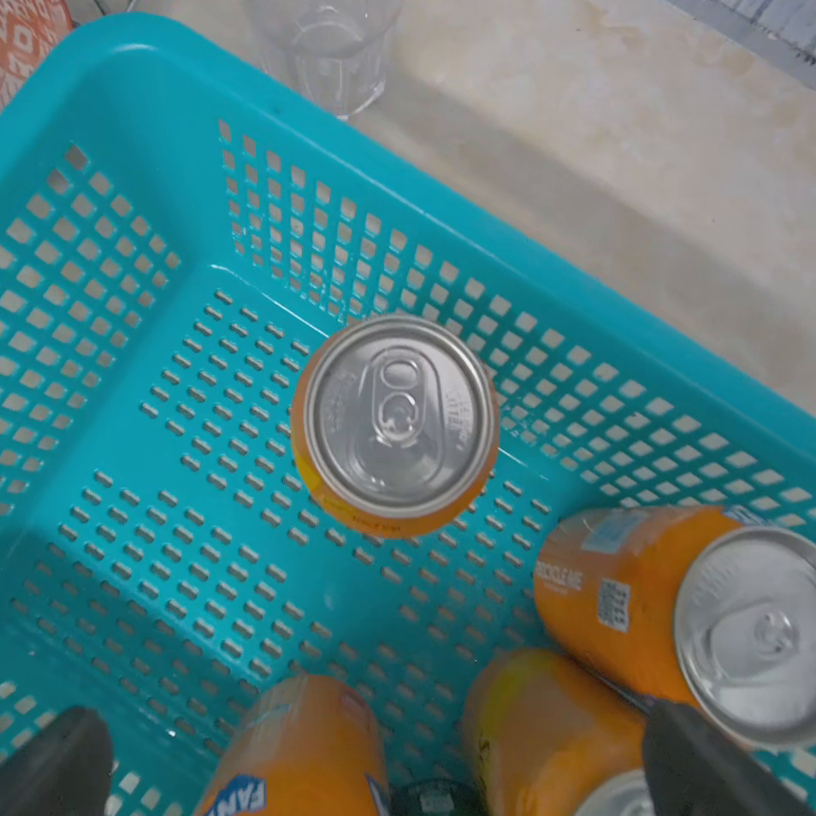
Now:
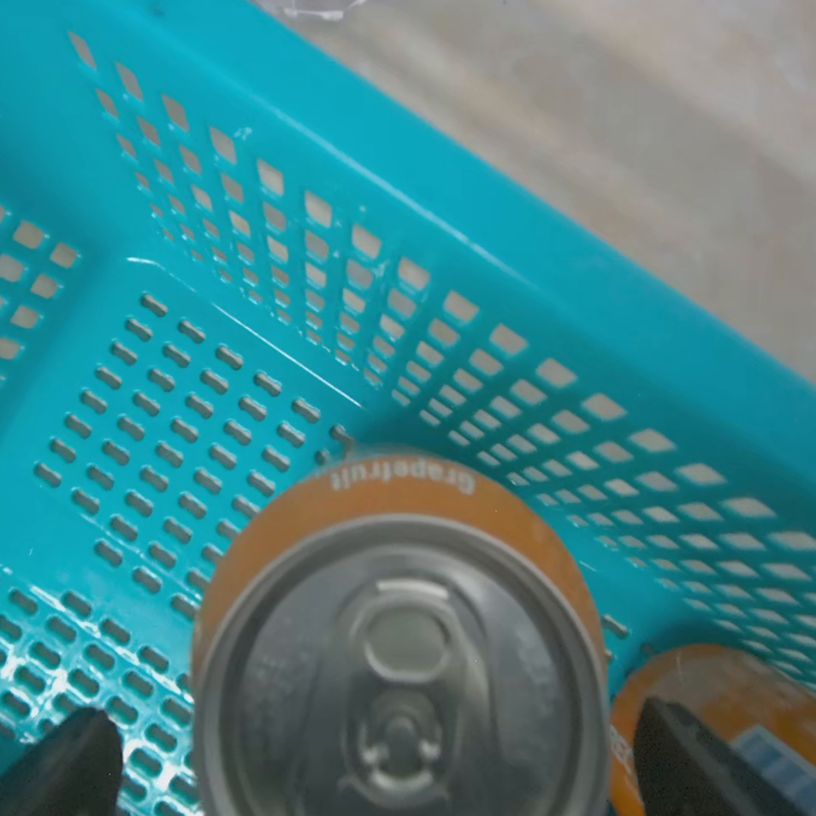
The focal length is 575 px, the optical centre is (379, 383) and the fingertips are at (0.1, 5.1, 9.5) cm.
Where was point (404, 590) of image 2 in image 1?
[398, 353]
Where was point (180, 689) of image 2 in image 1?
[237, 556]
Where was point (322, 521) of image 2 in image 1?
[358, 330]
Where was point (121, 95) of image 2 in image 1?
[240, 152]
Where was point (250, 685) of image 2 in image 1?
[327, 400]
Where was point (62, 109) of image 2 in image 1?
[196, 164]
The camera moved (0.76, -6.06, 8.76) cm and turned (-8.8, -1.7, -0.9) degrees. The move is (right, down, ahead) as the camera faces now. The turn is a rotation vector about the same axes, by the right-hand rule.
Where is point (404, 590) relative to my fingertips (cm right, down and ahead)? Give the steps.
Match in image 1: (398, 353)
Lens distortion: small
Corrected for the turn = (398, 353) rotated by (8.8, 1.7, 0.9) degrees = (417, 263)
Parallax in y = 263 - 590 = -327 px
Pixels from centre = 263 - 383 = -120 px
Depth = (focal length · move down - pixels from centre · move ahead) / parallax = (575 · (-6.06) - (-120) · 8.76) / (-327) = (-3484.5 - (-1051.2)) / (-327) = -2433.3 / (-327) = 7.4 cm
Right of the camera ≈ 0.3 cm
Down from the camera ≈ 2.5 cm
From the fingertips = (right, down, depth) - fingertips = (0.3, 2.5, 7.4) - (0.1, 5.1, 9.5) = (0.2, -2.6, -2.1) cm
Would closing now pinch that exact spot? no
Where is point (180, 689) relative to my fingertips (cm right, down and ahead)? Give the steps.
Match in image 1: (237, 556)
Lens distortion: small
Corrected for the turn = (237, 556) rotated by (8.8, 1.7, 0.9) degrees = (257, 460)
Parallax in y = 460 - 689 = -229 px
Pixels from centre = 460 - 383 = 77 px
Depth = (focal length · move down - pixels from centre · move ahead) / parallax = (575 · (-6.06) - 77 · 8.76) / (-229) = (-3484.5 - 674.52) / (-229) = -4159.02 / (-229) = 18.2 cm
Right of the camera ≈ -6.3 cm
Down from the camera ≈ 9.0 cm
From the fingertips = (right, down, depth) - fingertips = (-6.3, 9.0, 18.2) - (0.1, 5.1, 9.5) = (-6.4, 3.9, 8.7) cm
Would closing now pinch that exact spot? no
